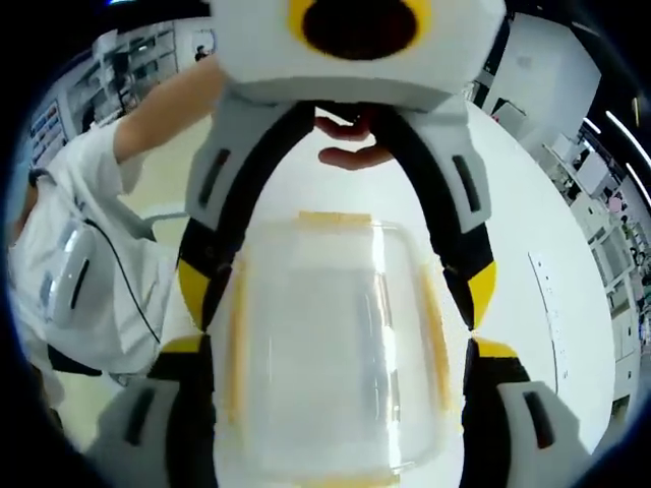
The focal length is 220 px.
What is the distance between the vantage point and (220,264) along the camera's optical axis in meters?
0.089

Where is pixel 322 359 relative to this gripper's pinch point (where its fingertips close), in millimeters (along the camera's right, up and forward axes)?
(-25, -50, 53)

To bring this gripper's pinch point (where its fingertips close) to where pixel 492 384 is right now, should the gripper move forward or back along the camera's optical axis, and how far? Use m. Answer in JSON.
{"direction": "back", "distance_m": 0.073}

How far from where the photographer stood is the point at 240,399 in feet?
0.484

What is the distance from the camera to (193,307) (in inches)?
3.63

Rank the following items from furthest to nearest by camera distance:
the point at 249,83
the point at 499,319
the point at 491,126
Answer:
the point at 491,126, the point at 499,319, the point at 249,83

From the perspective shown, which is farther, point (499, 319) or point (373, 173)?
point (373, 173)

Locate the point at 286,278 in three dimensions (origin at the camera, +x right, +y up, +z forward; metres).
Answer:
(-0.054, -0.033, 0.222)

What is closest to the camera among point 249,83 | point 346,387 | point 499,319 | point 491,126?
point 249,83

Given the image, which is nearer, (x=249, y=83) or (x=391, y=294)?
(x=249, y=83)

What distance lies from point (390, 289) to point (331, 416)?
0.483 feet

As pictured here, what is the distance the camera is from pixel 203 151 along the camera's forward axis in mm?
71

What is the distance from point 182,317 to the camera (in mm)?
179

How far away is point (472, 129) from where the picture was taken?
60.8 cm

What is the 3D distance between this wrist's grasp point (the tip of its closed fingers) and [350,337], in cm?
7.5

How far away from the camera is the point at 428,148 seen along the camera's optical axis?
7.4 centimetres

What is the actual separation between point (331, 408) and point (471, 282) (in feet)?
0.531

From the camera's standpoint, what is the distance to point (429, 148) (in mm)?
74

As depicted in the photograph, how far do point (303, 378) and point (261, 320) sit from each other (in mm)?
70

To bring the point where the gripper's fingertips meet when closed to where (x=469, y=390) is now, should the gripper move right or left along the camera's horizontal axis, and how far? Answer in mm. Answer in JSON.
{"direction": "right", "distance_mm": 48}

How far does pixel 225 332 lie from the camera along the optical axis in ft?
0.594

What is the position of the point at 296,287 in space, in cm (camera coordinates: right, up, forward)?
(-4.2, -4.2, 21.8)

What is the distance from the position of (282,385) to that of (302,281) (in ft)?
0.363

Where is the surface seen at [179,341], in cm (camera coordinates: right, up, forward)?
(-8.1, -4.9, 8.0)

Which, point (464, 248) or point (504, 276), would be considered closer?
point (464, 248)

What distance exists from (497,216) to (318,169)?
348mm

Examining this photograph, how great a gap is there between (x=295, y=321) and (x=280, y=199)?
6.52 inches
